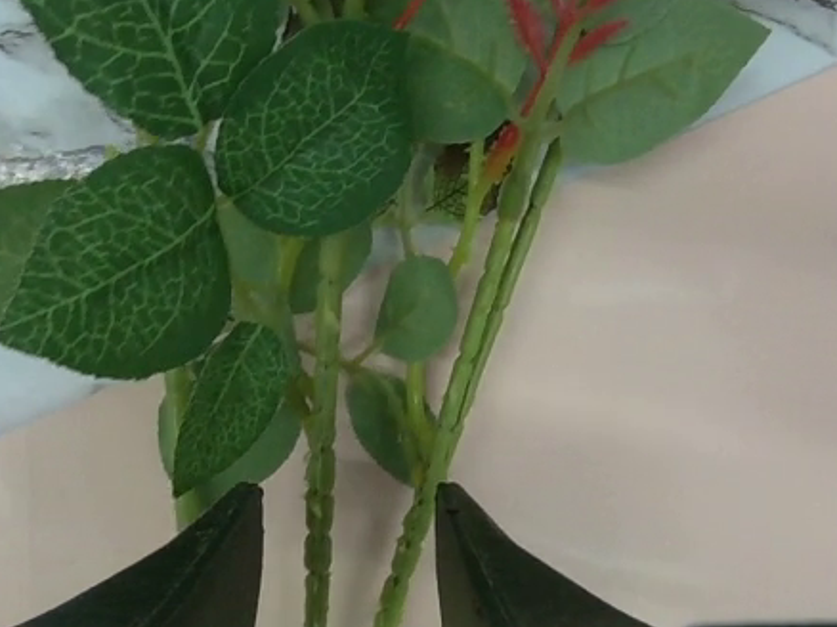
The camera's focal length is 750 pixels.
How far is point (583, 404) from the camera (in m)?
0.174
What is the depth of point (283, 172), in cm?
11.9
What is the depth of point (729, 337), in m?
0.170
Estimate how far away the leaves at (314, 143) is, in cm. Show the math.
Actual size: about 3.2 cm
Opposite edges: (314, 25), (314, 237)
Size in the image = 237 - 25 = 212 px
Distance from the camera = focal length * actual size / size in the image = 750 * 3.2 / 212 = 11.3 cm
